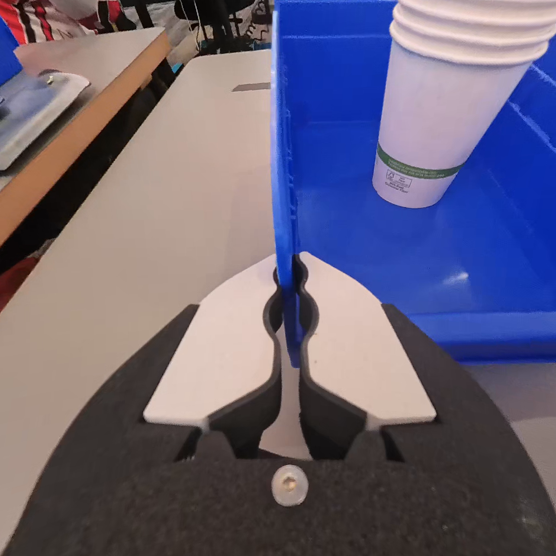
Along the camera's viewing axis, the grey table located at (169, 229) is 30.8 centimeters out.
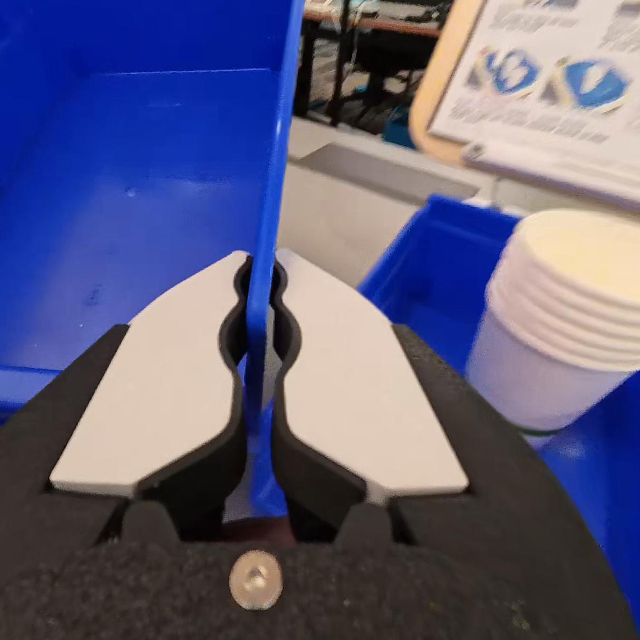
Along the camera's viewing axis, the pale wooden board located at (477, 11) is 39.2 centimeters out.
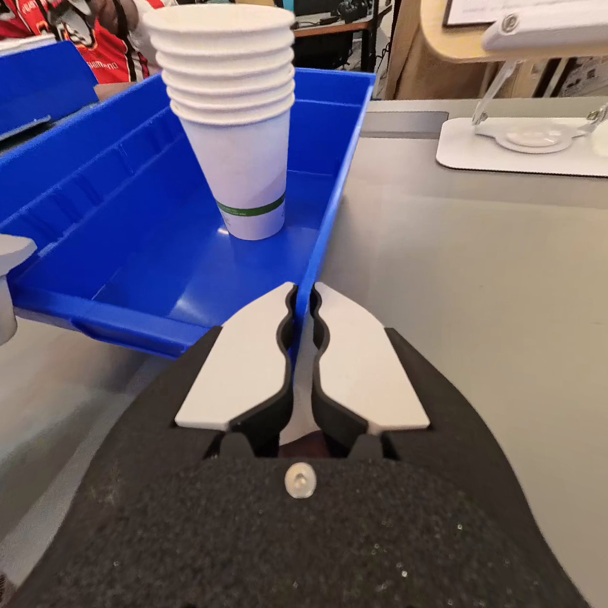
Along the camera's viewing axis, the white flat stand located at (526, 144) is 33.2 centimeters out.
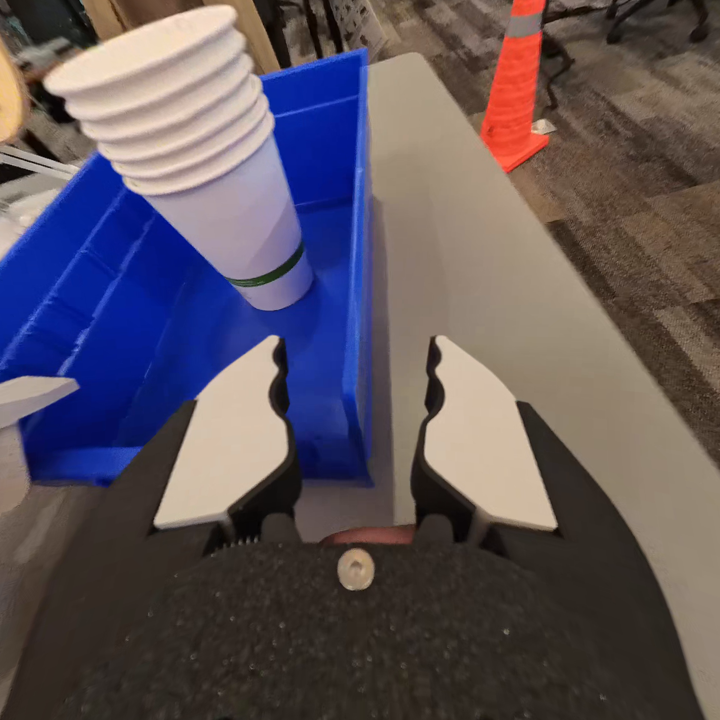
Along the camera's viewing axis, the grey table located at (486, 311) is 20.8 centimeters out.
